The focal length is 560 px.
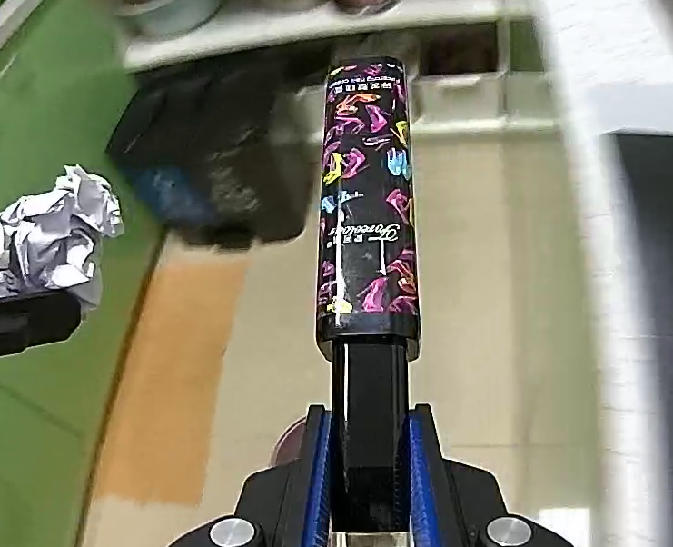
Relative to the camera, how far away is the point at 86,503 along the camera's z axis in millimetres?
1097

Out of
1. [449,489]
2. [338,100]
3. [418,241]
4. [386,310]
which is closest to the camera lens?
[449,489]

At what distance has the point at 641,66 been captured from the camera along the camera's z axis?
11.59 inches

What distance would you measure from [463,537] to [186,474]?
1.147 metres

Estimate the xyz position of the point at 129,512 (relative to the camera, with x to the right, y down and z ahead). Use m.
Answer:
(-0.458, 0.515, 1.078)

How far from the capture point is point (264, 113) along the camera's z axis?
3.710ft

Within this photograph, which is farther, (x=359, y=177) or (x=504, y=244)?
(x=504, y=244)

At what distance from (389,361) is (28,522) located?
1.105 metres

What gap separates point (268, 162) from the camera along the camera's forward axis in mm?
1178

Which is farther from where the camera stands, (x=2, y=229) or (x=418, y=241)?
(x=418, y=241)

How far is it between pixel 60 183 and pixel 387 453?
5.57 inches

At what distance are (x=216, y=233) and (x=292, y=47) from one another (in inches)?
20.27

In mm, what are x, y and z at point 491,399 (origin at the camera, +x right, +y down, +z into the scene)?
(300, 244, 1034)

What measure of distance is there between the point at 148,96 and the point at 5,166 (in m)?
0.472

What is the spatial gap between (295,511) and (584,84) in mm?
300

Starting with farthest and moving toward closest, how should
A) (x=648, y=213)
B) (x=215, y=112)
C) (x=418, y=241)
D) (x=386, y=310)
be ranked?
(x=418, y=241), (x=215, y=112), (x=648, y=213), (x=386, y=310)

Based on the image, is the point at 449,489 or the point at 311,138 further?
the point at 311,138

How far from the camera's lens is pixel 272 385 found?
3.862 ft

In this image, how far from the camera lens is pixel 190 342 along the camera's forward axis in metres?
1.294

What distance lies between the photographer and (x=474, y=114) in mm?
1334

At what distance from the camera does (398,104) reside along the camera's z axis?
142mm

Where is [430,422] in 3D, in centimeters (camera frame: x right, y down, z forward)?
(1.9, 3.1, 11.1)

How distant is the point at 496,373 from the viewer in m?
1.061
